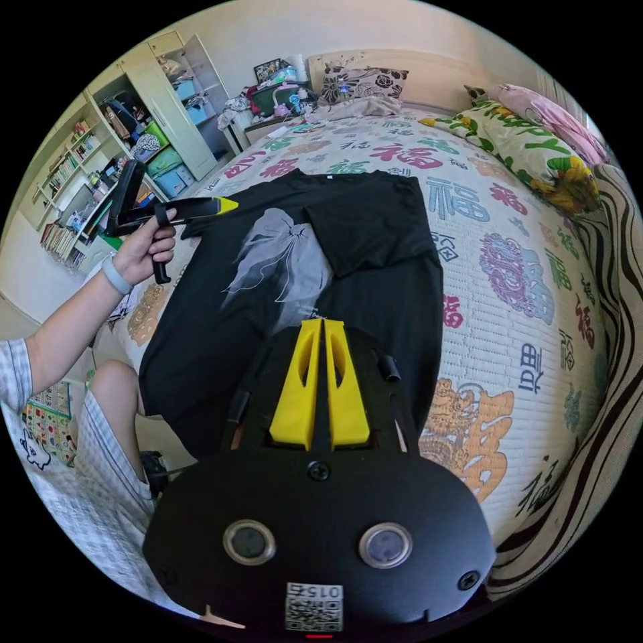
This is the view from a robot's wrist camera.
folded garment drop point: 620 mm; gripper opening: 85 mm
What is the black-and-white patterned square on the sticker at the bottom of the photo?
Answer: It is a QR code.
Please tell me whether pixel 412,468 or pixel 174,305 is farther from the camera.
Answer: pixel 174,305
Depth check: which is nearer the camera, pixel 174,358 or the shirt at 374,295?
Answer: shirt at 374,295
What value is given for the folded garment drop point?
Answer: 620 mm
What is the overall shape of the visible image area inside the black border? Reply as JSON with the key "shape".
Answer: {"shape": "circle"}
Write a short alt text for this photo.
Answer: A fisheye view of a person holding a gripper tool over a black T-shirt laid out on a bed.
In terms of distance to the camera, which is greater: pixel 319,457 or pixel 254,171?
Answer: pixel 254,171
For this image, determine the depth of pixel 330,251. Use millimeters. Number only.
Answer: 248
